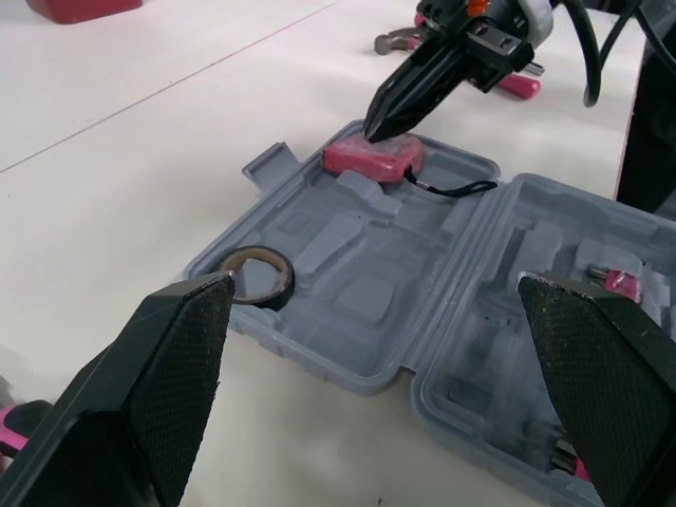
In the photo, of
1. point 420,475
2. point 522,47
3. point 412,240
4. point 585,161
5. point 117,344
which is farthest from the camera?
point 585,161

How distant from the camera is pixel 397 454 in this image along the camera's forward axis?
0.561ft

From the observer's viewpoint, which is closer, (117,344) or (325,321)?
(117,344)

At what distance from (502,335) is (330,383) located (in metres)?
0.09

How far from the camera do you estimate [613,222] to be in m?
0.27

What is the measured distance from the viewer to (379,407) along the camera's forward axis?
18.4cm

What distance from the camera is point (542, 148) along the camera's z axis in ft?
1.13

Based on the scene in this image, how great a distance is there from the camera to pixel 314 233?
9.96 inches

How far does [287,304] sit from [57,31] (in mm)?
455

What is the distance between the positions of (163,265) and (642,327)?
22.0 cm

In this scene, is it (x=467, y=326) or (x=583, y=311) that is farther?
(x=467, y=326)

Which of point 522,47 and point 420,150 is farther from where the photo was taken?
point 420,150

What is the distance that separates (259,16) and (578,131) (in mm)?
391

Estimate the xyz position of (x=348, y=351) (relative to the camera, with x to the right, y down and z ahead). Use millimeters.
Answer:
(5, 48, 199)

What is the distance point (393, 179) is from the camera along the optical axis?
27.6 centimetres

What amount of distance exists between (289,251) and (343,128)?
12.3 cm

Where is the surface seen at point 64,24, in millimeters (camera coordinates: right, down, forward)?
(-307, -254, 465)

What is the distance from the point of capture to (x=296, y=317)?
211 millimetres

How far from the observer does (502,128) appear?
1.192ft

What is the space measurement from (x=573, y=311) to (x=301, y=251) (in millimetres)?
173

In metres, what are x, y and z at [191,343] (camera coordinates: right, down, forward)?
(-0.026, 0.017, 0.075)

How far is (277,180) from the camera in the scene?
26.7 centimetres

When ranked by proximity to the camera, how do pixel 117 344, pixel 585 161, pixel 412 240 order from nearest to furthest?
pixel 117 344
pixel 412 240
pixel 585 161
